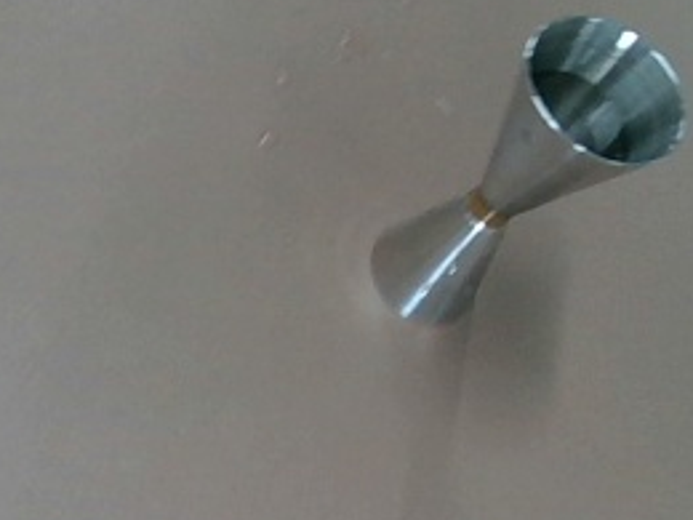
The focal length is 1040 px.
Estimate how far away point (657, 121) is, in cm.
28.5
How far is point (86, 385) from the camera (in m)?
0.322
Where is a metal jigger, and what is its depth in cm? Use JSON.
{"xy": [595, 113], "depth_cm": 29.6}
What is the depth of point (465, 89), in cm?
41.0
